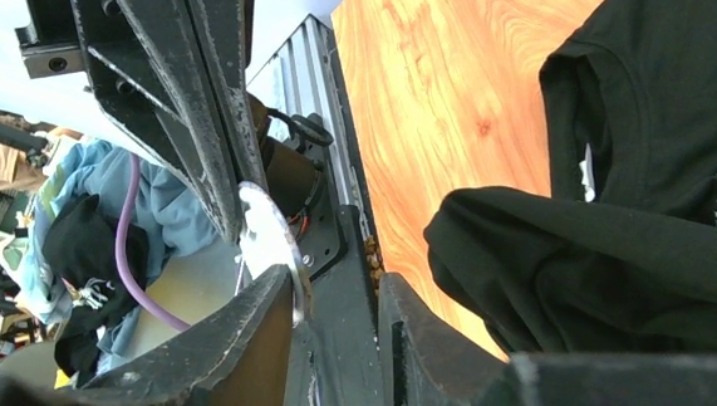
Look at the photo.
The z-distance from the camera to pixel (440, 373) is 3 inches.
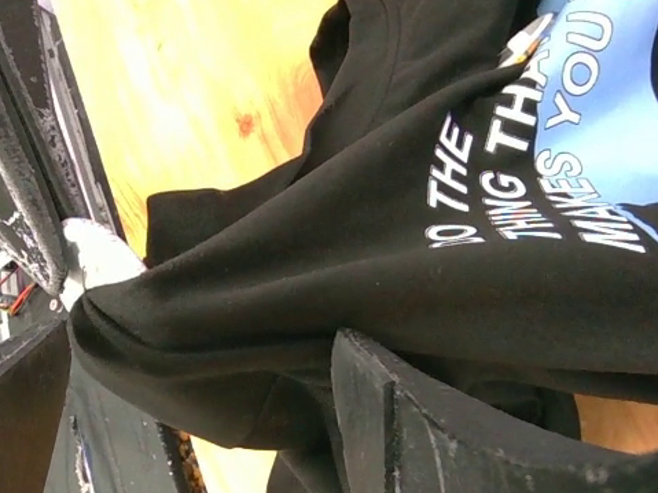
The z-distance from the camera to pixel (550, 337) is 6 inches.
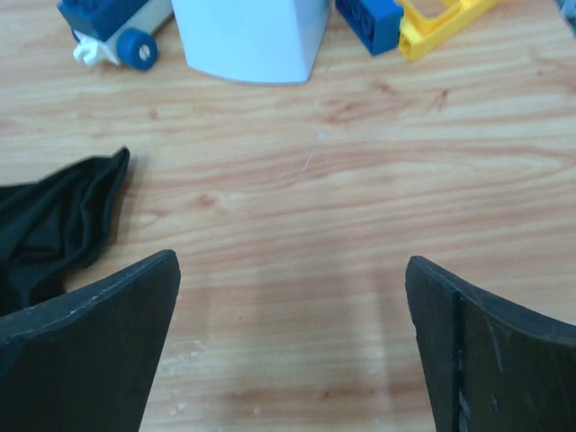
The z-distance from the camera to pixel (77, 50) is 11 inches.
